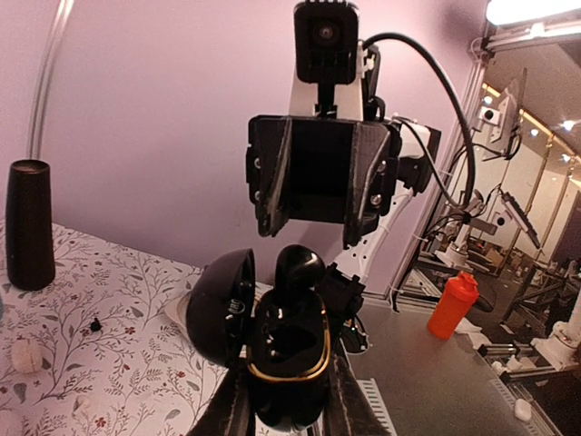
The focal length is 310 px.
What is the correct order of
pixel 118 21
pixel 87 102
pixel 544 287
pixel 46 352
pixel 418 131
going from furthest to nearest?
pixel 544 287 > pixel 87 102 > pixel 118 21 > pixel 418 131 > pixel 46 352

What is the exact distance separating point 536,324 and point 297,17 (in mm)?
3653

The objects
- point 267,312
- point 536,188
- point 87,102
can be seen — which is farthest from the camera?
point 536,188

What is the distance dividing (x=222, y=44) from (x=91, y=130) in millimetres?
368

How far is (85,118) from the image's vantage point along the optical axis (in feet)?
1.997

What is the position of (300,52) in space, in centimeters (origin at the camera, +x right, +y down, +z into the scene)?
(0.7, -8.9, 15.6)

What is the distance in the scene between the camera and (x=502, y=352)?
2.095 ft

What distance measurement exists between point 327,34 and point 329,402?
167 mm

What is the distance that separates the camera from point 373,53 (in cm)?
22.9

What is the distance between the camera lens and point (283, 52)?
1.983ft

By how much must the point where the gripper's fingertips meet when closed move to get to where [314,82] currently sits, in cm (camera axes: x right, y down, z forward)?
(1.5, -12.7, 7.3)

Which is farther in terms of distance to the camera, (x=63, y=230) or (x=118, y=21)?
(x=63, y=230)

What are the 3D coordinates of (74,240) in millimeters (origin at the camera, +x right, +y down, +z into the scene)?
(-488, 61, 595)

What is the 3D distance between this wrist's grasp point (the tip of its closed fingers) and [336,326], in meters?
0.489

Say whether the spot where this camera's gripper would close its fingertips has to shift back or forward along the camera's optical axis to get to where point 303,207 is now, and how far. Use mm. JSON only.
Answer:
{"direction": "forward", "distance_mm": 110}

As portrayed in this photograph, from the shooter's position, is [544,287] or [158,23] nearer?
[158,23]

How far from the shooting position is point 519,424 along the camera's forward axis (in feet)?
1.324

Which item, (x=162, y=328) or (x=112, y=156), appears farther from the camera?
(x=112, y=156)

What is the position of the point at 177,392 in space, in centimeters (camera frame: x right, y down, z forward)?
(-15.0, 24.4, 35.6)

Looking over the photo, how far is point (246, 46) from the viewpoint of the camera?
595 millimetres

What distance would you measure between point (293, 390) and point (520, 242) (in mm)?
4831

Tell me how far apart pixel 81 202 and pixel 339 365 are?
0.798m

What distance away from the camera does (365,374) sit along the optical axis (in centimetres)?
49.9

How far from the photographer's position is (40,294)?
1.323 feet

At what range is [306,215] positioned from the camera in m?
0.205

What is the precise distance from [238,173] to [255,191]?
0.482 metres

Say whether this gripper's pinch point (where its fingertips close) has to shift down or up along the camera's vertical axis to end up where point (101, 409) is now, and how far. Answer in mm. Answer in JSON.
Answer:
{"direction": "down", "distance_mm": 188}
